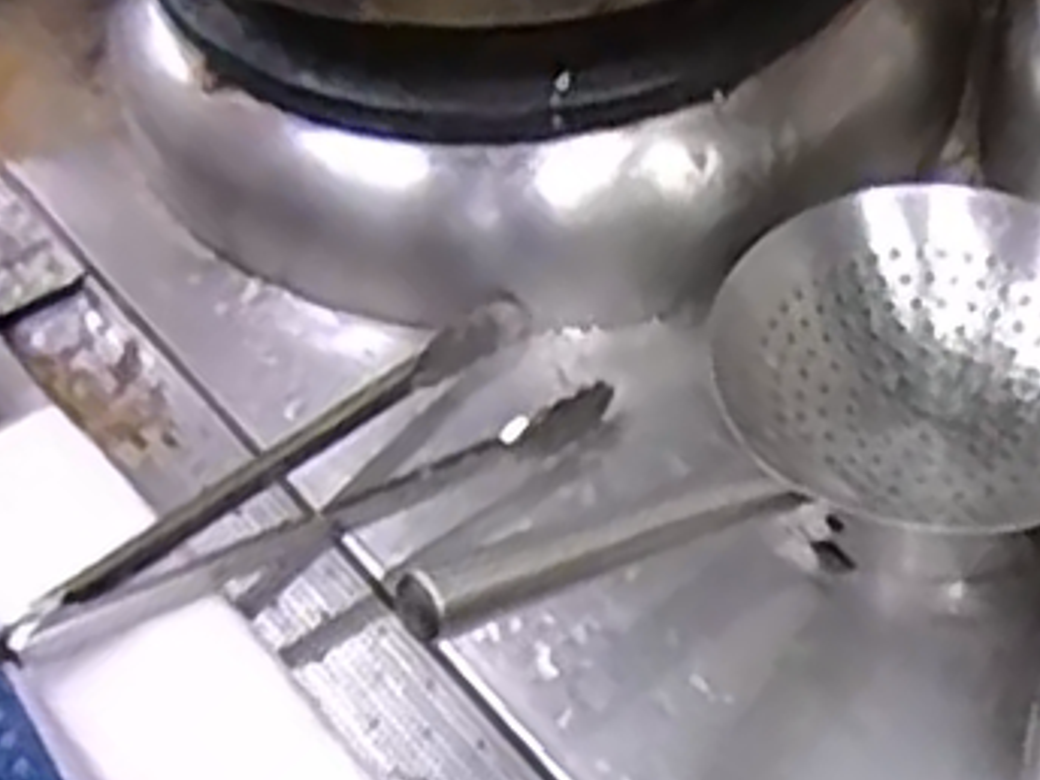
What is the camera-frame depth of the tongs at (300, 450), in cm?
88.5
